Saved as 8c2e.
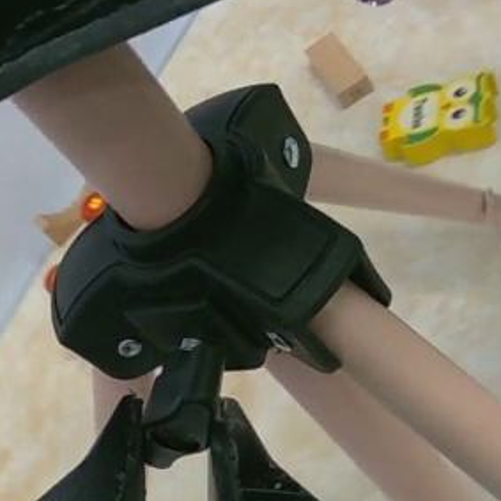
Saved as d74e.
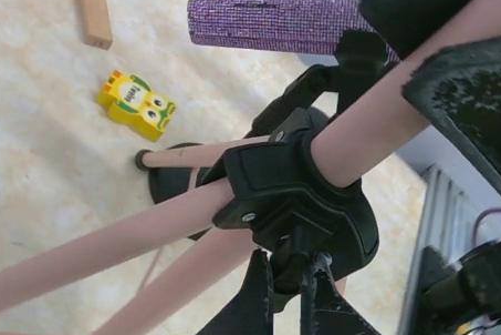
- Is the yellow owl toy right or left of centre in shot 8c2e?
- Right.
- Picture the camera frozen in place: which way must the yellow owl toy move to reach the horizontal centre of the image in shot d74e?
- Right.
